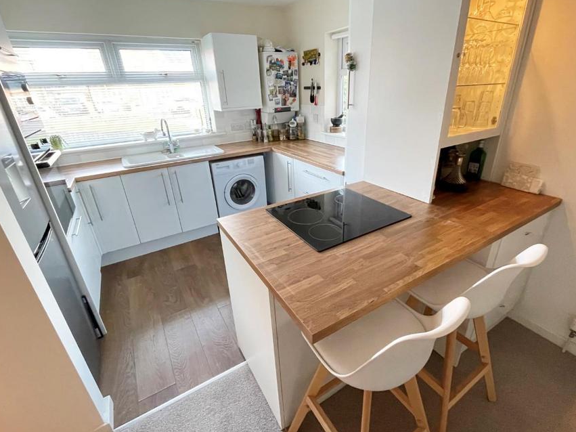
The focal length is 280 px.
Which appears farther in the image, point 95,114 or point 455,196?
point 95,114

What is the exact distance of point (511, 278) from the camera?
94 centimetres

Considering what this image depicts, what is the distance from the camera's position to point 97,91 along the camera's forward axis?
281 cm

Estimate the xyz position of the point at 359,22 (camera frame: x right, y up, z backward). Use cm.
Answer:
(45, 120, -167)

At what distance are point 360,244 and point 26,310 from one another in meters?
1.24

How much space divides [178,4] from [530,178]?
133 inches

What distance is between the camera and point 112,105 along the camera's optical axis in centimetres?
290

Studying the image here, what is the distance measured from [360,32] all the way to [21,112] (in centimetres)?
210

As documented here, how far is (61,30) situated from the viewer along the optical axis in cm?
246

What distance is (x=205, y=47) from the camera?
9.80 ft

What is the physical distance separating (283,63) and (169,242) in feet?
7.88

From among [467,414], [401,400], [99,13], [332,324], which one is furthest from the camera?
[99,13]

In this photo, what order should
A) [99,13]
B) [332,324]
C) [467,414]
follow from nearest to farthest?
[332,324]
[467,414]
[99,13]

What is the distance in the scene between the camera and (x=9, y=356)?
1048mm

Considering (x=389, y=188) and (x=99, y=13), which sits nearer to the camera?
(x=389, y=188)

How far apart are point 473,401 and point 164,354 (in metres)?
1.76

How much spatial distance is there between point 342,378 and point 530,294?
1.64 m

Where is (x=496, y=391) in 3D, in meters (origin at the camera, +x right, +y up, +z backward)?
(1.10, -0.92, -1.43)

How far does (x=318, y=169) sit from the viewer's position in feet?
8.04

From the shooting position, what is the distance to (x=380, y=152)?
160 centimetres

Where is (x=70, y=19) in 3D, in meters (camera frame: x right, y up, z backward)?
(-1.89, 1.72, -2.46)

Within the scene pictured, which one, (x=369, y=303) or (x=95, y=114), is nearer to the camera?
(x=369, y=303)

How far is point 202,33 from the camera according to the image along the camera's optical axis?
9.75 feet
